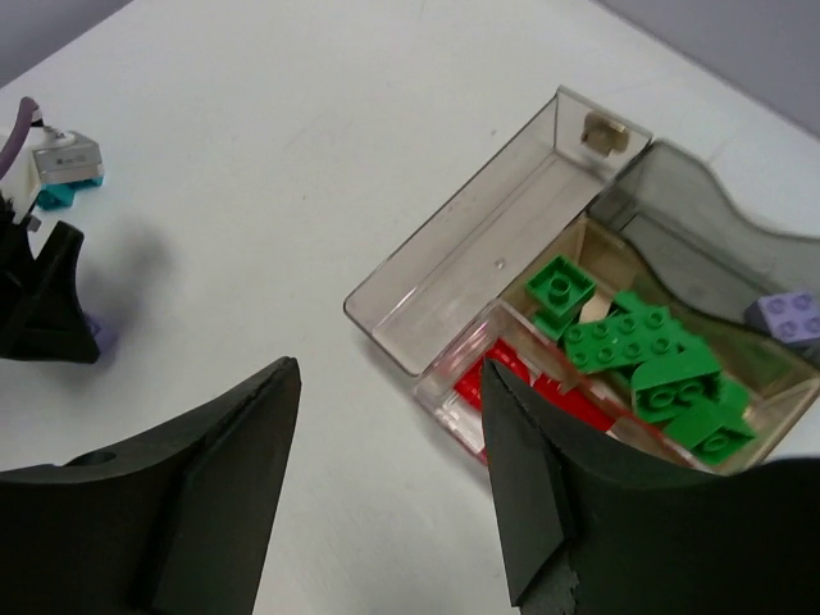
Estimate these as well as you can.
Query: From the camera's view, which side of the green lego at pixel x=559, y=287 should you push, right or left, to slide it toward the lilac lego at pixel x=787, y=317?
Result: left
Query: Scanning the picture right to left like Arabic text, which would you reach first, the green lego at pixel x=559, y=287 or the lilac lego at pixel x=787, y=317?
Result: the lilac lego
